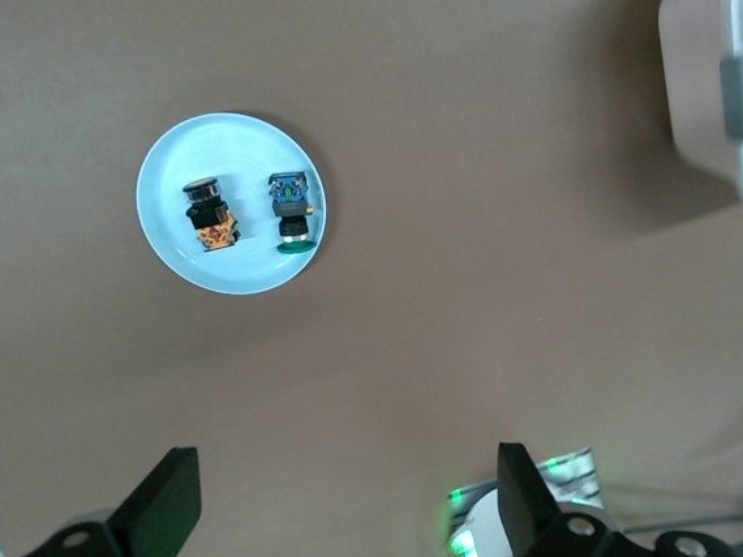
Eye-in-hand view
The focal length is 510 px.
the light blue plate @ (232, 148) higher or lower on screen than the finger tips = Higher
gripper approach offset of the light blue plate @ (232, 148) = 35 centimetres
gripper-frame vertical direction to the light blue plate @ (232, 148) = Up
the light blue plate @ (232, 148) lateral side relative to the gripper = Left
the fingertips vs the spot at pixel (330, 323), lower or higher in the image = Lower
